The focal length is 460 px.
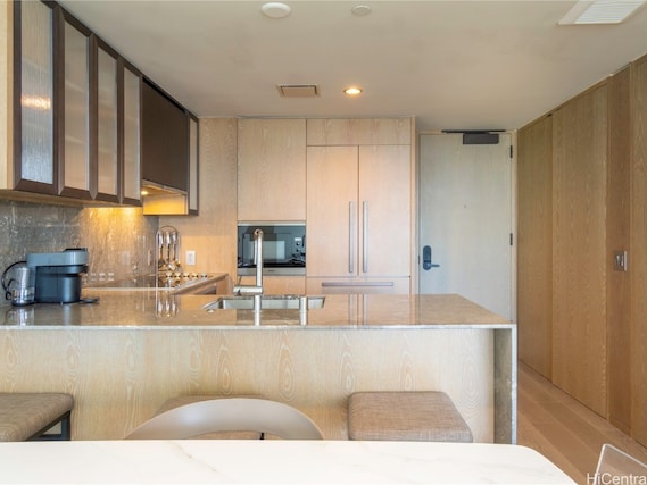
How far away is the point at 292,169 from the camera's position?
3.96m

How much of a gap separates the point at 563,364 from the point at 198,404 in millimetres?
3406

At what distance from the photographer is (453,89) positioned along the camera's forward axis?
3216 millimetres

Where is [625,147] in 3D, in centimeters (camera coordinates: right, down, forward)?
(185, -58, 283)

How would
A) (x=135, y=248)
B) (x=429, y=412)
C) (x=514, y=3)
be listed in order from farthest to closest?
(x=135, y=248) > (x=514, y=3) > (x=429, y=412)

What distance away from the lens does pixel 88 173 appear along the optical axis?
2.25 metres

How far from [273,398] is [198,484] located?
119 centimetres

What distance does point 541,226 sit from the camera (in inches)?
160

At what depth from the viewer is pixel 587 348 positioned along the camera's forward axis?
328cm

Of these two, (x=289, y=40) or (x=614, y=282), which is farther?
(x=614, y=282)

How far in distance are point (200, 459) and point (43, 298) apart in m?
1.85

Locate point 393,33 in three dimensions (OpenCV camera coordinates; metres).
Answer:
(0.35, -1.04, 2.29)

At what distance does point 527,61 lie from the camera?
270 centimetres

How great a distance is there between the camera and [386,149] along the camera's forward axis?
396 cm

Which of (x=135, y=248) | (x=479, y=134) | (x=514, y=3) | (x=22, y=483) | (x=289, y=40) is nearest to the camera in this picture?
(x=22, y=483)

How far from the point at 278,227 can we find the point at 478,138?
2215mm

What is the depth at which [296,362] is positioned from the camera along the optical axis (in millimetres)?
1872

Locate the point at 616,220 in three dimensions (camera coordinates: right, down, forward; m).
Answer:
(1.84, -0.14, 2.92)

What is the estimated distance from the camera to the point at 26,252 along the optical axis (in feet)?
7.67

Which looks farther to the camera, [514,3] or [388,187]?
[388,187]

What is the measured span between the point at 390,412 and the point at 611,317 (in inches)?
84.5

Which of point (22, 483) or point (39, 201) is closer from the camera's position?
point (22, 483)

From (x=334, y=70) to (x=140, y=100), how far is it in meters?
1.22
